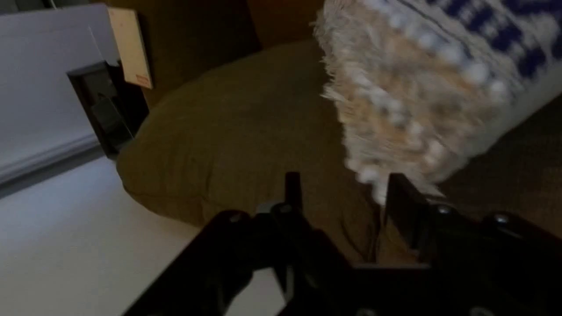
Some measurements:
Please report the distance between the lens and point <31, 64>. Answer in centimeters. 201.2 cm
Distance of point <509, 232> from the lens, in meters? 0.111 m
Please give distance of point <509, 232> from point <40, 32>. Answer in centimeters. 264.7 cm
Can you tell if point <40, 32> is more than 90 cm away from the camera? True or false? true
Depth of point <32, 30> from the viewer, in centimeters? 201.0 cm
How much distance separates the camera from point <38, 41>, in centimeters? 203.2 cm
